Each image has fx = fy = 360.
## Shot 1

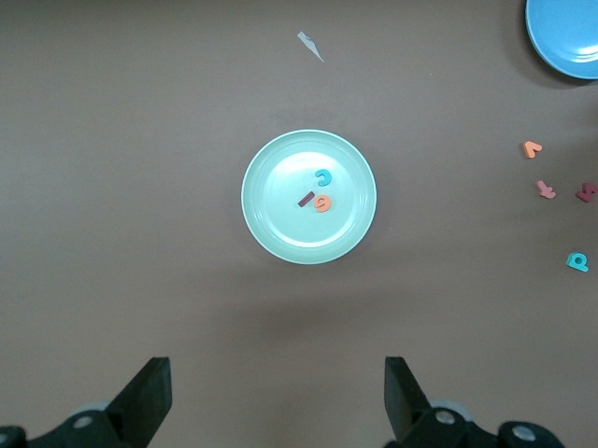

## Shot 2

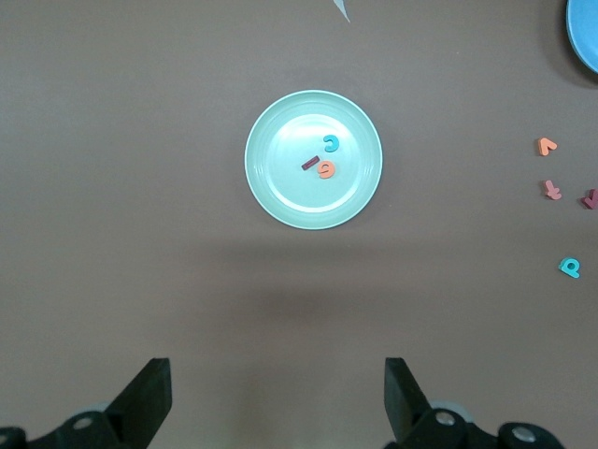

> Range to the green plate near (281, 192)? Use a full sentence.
The depth of the green plate near (281, 192) is 0.545 meters.
